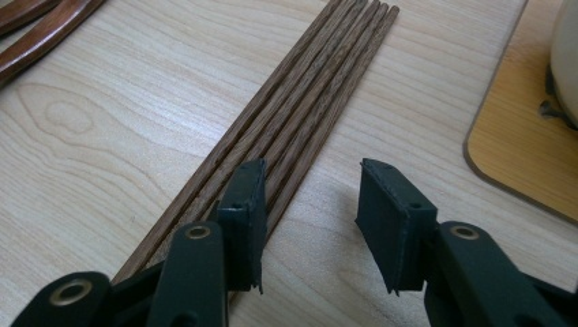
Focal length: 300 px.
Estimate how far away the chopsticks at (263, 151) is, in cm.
13.0
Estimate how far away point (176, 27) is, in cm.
15.0
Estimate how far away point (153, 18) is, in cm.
15.2
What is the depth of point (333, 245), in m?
0.112
